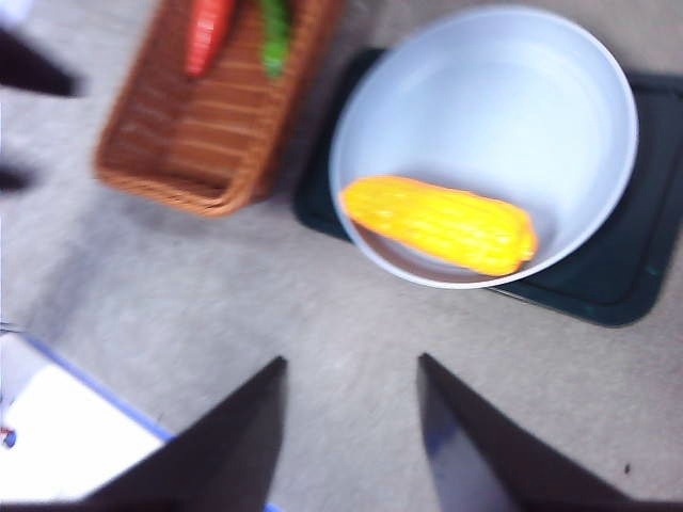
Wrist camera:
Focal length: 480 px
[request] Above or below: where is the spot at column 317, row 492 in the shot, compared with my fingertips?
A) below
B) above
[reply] A
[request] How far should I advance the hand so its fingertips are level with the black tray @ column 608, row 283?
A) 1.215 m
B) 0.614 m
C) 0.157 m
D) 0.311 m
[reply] C
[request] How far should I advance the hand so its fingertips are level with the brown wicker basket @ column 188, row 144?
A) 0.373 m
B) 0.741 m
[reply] A
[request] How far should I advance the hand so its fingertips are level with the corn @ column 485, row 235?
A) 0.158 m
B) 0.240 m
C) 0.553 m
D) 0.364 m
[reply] A
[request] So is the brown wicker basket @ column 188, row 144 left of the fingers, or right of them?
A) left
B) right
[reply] A
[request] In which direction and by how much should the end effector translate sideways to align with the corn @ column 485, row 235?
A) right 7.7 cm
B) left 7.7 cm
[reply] A
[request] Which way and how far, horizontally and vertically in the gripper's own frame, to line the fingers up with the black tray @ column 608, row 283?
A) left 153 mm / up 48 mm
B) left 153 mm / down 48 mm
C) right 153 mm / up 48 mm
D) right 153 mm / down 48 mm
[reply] D
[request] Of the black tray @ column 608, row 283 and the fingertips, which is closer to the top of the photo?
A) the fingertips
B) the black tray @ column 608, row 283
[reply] B
